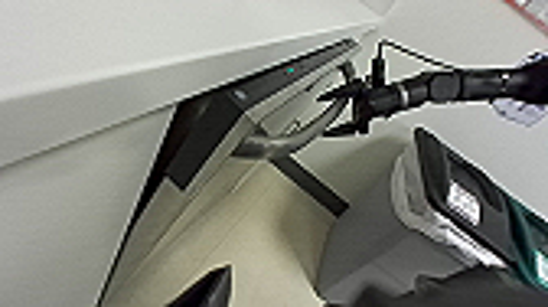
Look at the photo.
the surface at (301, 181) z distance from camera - 1625 millimeters
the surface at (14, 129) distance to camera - 119 millimeters
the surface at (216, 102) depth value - 287 millimeters
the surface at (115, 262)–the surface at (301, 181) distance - 1199 millimeters
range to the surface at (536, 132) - 1129 millimeters
